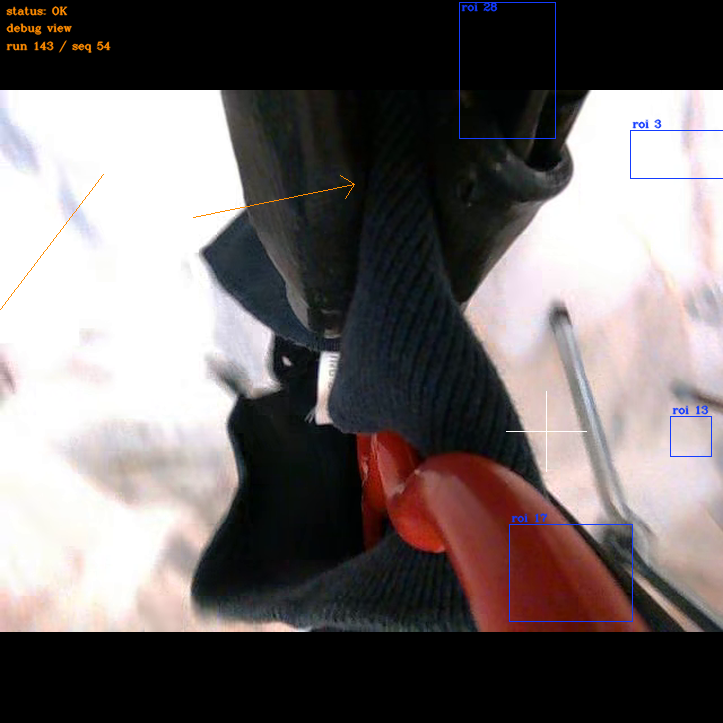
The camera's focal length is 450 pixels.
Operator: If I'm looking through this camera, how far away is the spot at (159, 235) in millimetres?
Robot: About 656 millimeters from the camera.
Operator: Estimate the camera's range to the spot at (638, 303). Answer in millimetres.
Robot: About 769 millimeters.
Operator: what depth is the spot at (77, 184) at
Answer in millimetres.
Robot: Roughly 625 millimeters.
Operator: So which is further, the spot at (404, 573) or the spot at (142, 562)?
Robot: The spot at (142, 562) is more distant.
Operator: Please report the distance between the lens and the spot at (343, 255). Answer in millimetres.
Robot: 64 millimeters, roughly.
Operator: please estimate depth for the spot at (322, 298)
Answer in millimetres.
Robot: 72 millimeters, roughly.
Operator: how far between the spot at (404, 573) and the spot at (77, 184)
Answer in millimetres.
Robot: roughly 747 millimeters
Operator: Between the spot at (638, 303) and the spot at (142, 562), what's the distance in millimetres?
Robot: That's roughly 1026 millimeters.
